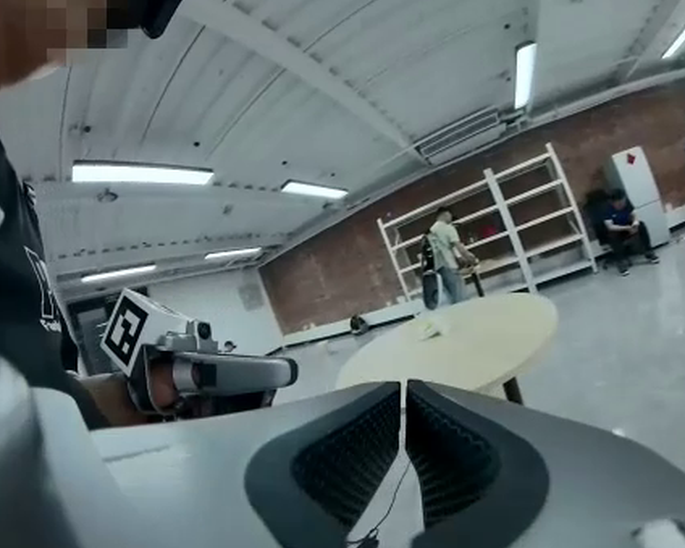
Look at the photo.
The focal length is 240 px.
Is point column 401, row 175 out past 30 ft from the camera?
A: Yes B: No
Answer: B
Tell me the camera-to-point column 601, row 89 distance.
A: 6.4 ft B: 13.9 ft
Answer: A
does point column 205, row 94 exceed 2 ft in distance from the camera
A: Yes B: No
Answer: A
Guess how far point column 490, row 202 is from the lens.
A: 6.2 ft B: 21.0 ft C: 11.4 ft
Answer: C
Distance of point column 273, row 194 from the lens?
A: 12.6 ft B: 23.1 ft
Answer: A
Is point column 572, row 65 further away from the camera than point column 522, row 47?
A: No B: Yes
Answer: B
